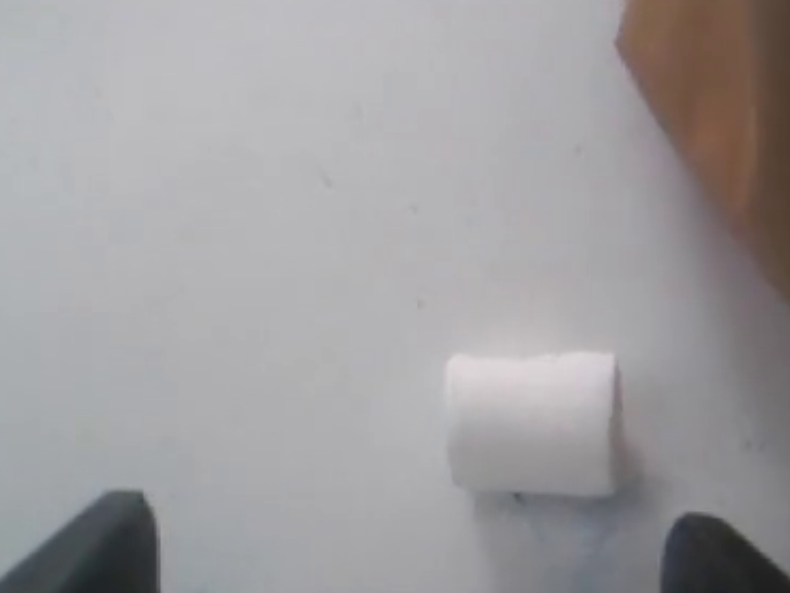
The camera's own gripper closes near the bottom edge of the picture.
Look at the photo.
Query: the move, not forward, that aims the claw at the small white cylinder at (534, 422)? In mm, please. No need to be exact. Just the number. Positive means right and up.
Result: (18, 2)
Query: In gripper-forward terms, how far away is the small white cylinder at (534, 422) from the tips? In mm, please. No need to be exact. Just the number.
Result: 37
